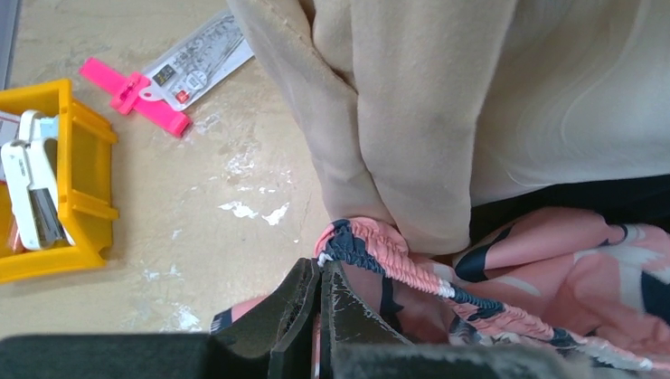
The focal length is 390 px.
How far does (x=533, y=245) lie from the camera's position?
0.224m

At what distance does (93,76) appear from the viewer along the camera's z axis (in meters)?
0.467

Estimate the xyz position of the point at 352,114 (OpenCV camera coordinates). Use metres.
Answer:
(0.006, -0.024, 0.125)

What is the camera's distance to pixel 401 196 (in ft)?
0.470

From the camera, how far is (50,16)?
1.651 ft

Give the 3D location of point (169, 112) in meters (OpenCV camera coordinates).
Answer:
(-0.185, -0.085, 0.438)

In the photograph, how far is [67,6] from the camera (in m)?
0.506

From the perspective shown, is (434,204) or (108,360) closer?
(108,360)

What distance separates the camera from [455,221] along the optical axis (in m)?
0.155

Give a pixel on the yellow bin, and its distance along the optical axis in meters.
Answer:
[89,161], 0.401 meters

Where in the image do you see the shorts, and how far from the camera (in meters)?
[578, 261], 0.225 meters

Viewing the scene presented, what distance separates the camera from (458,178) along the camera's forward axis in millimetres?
130

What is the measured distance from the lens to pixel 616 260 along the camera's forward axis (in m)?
0.219

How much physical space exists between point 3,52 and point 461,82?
653 mm

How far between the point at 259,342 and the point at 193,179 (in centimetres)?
38.2

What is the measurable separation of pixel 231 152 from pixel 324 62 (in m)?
0.328

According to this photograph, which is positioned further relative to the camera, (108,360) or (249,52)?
(249,52)

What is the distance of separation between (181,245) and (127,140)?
0.142 m

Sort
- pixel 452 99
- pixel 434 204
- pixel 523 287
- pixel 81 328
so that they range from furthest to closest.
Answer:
pixel 81 328
pixel 523 287
pixel 434 204
pixel 452 99
